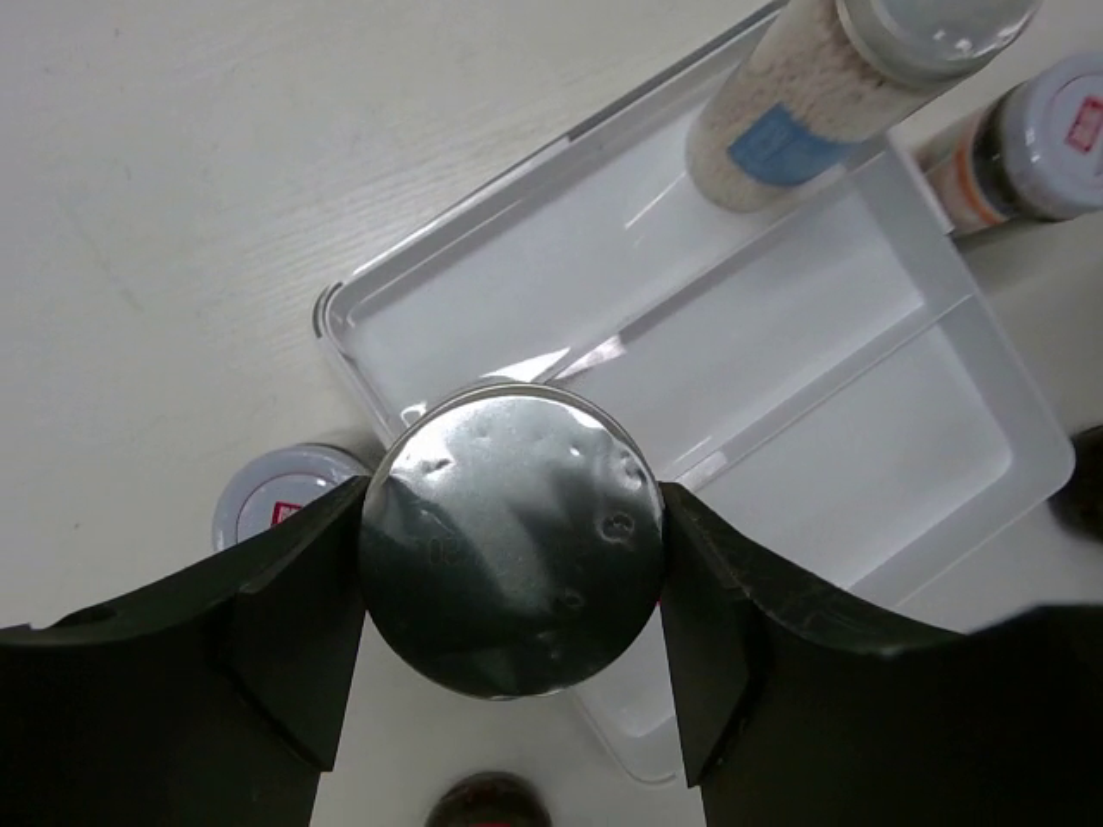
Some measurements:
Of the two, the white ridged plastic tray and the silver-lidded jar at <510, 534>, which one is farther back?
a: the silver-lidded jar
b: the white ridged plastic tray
b: the white ridged plastic tray
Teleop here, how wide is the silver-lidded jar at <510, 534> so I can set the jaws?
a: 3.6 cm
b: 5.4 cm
b: 5.4 cm
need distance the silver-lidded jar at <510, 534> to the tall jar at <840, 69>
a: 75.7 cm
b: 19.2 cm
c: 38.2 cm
b: 19.2 cm
